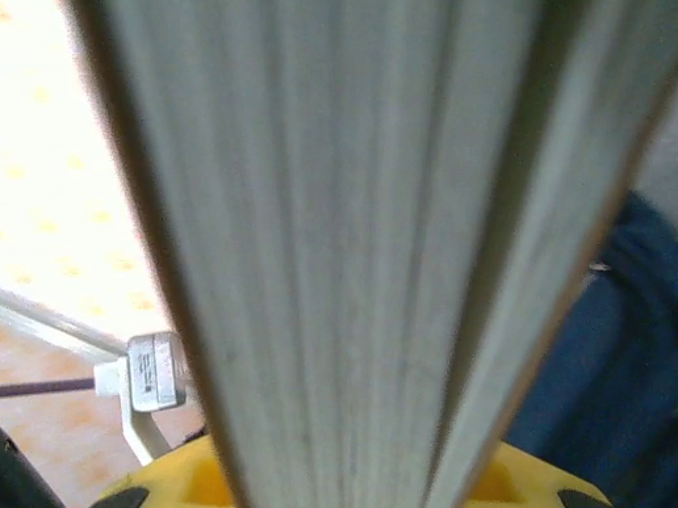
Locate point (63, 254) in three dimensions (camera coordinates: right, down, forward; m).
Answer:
(-0.423, 0.000, 0.797)

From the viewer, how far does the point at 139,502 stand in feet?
0.204

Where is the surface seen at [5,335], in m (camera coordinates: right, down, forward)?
(-0.554, 0.135, 0.865)

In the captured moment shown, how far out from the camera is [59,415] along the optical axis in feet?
2.777

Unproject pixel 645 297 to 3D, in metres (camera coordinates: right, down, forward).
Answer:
(0.193, 0.027, 0.317)

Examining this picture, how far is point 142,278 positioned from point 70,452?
11.78 inches

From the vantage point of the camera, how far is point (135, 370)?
0.925ft

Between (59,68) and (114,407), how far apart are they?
1.903ft

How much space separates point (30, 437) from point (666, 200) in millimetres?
906

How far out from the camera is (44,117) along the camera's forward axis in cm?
62.7

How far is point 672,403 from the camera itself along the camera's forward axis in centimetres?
28.2

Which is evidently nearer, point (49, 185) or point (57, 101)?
point (57, 101)

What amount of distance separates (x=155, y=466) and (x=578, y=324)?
12.96 inches

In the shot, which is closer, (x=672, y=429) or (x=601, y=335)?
(x=672, y=429)

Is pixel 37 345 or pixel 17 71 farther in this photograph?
pixel 37 345

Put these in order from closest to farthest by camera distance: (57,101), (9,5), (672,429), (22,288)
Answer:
(672,429) < (9,5) < (57,101) < (22,288)

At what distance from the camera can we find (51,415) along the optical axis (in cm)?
84.0

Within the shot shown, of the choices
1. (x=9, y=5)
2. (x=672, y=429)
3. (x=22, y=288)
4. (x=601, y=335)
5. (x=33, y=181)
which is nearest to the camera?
(x=672, y=429)

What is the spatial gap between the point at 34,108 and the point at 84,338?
446mm

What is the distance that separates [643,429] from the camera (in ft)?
0.928

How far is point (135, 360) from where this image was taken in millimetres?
283

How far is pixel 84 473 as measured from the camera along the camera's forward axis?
82.3 centimetres

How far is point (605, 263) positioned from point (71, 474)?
2.716ft
